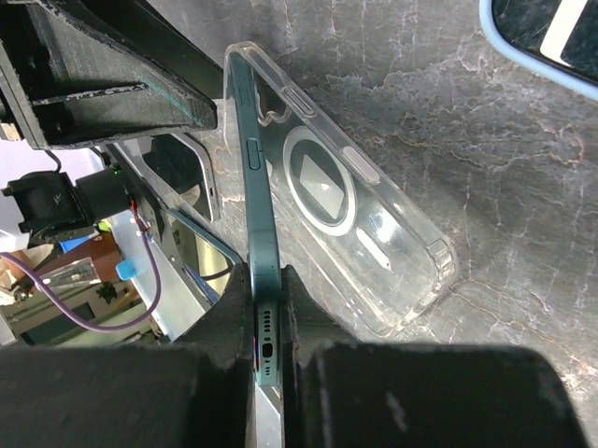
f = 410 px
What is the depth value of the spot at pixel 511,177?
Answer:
0.126 m
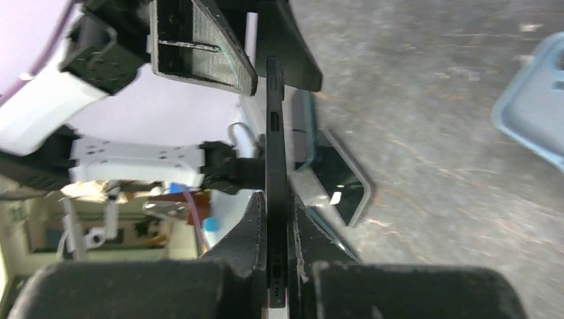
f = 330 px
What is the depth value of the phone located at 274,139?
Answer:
0.137 m
